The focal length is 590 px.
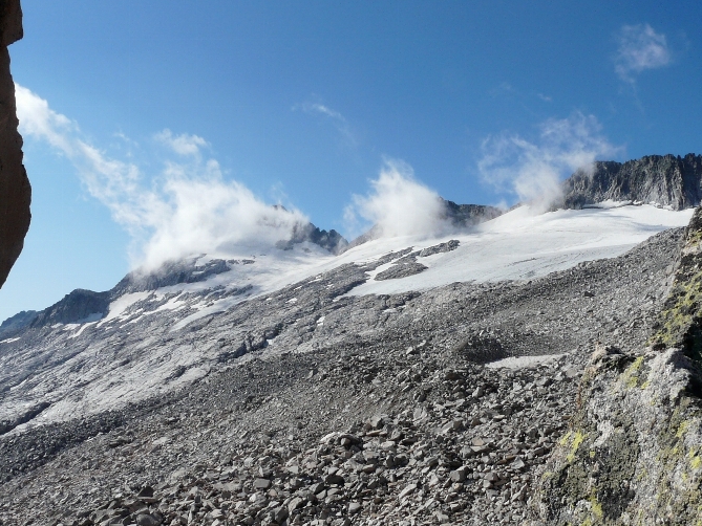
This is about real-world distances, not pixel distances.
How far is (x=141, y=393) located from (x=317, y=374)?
24.8m

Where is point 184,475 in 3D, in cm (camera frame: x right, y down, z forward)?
(-447, 572, 1586)

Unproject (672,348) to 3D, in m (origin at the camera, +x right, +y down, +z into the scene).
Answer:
(2.95, 0.79, 5.36)

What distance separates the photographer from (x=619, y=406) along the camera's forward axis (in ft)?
16.9

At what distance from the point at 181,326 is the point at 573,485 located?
70.3m

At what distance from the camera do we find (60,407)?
1885 inches

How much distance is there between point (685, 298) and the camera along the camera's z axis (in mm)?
6078

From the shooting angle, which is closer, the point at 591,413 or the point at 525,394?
the point at 591,413

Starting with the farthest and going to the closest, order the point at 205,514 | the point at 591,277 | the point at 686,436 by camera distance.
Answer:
the point at 591,277 > the point at 205,514 > the point at 686,436

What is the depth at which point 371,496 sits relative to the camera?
37.2ft

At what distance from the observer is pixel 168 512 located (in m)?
13.6

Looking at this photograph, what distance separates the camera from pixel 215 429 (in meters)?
21.5

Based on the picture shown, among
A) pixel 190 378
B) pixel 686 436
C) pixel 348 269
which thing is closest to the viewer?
pixel 686 436

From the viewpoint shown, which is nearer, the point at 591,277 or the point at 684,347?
the point at 684,347

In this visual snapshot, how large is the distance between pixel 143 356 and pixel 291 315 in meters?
15.8

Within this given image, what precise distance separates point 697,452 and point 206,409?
2334cm

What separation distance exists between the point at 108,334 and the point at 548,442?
253 feet

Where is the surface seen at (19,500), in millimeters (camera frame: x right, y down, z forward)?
(-10965, 7885, 19645)

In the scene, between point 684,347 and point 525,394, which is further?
point 525,394

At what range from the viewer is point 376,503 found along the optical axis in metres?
11.0

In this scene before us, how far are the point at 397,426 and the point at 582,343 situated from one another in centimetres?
808

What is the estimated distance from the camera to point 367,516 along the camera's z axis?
35.0 ft

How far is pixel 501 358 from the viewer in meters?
21.4
